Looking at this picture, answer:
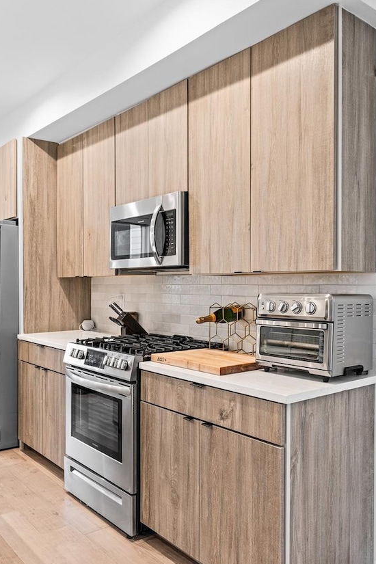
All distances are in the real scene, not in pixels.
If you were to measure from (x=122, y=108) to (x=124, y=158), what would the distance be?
1.06ft

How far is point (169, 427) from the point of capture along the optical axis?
2365 mm

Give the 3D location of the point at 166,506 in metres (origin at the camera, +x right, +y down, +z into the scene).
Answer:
(-0.10, 1.06, 2.37)

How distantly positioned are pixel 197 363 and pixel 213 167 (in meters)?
1.00

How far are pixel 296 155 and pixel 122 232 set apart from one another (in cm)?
145

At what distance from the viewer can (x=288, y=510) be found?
183 centimetres

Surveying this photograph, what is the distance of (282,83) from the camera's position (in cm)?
224

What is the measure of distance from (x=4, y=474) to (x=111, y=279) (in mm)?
1637

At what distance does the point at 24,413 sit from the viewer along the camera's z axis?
12.8 ft

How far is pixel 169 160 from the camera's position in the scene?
2.91 m

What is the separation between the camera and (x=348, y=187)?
2.06 metres

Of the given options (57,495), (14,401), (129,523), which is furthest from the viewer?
(14,401)

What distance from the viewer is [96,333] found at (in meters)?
4.05

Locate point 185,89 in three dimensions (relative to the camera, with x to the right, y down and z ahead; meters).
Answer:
(-0.01, -1.05, 2.81)

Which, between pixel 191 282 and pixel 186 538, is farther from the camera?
pixel 191 282

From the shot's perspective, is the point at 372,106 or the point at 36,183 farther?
the point at 36,183

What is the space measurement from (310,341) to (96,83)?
6.83ft

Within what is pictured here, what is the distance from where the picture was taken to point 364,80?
2.13 metres

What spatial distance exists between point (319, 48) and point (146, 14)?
42.7 inches

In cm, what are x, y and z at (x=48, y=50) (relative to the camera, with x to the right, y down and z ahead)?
(-87, -143, 321)

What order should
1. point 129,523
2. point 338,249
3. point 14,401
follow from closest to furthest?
1. point 338,249
2. point 129,523
3. point 14,401

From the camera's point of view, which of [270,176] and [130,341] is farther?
[130,341]

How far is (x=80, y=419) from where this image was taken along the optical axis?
3032mm
